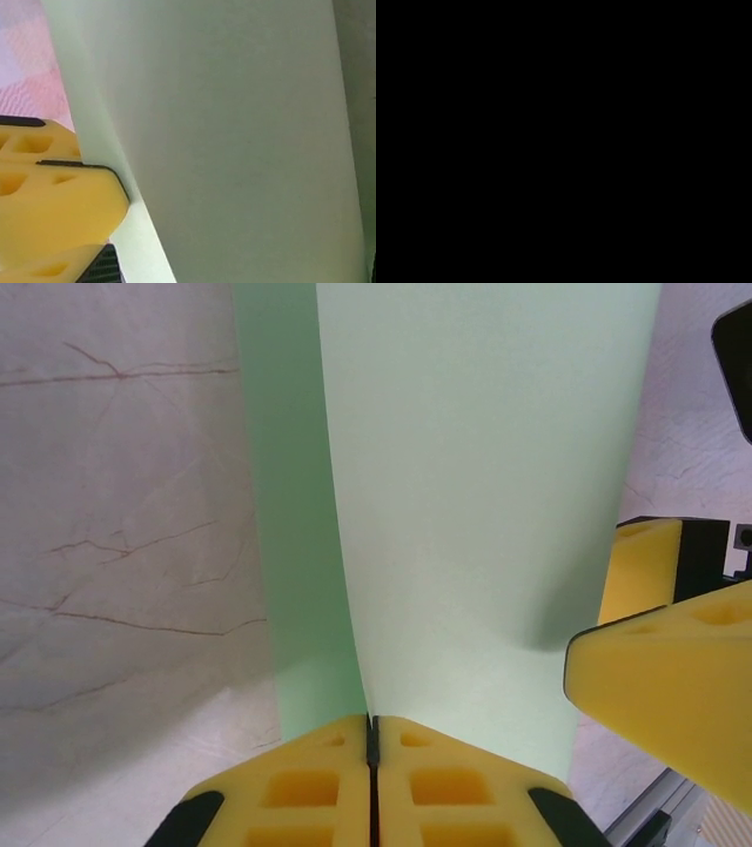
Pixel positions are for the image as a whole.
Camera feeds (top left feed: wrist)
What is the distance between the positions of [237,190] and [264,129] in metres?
0.012

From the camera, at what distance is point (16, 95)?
0.410 meters

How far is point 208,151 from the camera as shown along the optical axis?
0.247 feet

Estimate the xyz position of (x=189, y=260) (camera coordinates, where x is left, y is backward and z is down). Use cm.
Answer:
(0.0, -8.9, 2.1)

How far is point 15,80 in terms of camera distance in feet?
1.262

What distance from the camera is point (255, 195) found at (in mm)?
78

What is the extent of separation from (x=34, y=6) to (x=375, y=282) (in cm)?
20.9

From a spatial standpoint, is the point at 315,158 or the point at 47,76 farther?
the point at 47,76

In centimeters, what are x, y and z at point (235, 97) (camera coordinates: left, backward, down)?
(-0.7, -7.0, -0.7)

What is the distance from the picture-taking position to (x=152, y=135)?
7.8 cm

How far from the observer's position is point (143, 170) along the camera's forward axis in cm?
8.4

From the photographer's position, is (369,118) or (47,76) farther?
(47,76)

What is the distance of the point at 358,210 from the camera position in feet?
0.291

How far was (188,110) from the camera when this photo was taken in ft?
0.238

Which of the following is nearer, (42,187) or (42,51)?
(42,187)

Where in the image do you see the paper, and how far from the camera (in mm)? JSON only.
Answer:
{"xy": [207, 41], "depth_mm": 67}

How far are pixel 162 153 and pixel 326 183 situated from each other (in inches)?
1.10

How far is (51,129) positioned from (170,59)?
0.094 m
